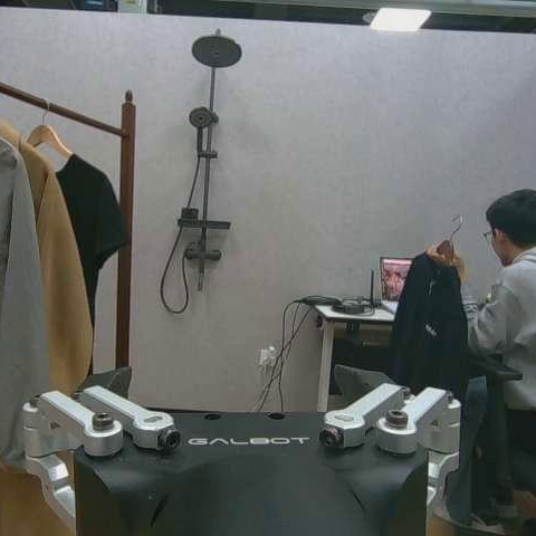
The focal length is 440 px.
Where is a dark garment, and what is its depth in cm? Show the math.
Pixel: (429, 340)
Edge pixels: (394, 329), (466, 327)
Size in the image = √((466 − 394)² + (329 − 327)²) = 72 px
Actual size ≈ 26.1 cm
Distance = focal length × actual size ÷ size in the image = 440 × 26.1 ÷ 72 = 159.5 cm
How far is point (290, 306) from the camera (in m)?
2.47
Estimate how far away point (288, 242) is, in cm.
244.3
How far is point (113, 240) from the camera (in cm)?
119.3
